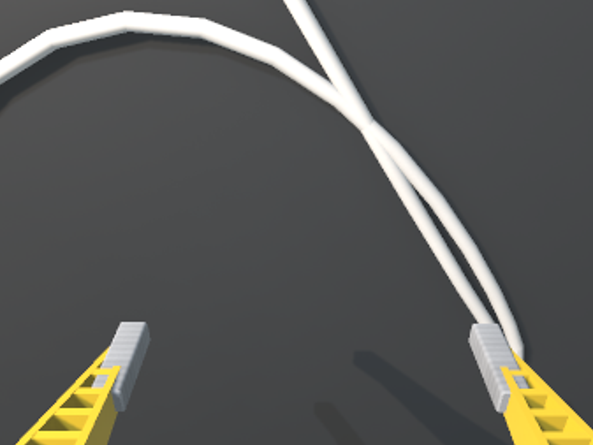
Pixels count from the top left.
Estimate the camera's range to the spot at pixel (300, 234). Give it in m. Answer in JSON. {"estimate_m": 0.201}
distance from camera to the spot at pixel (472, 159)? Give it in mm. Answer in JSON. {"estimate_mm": 184}
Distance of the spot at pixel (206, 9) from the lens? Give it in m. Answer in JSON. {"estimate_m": 0.165}
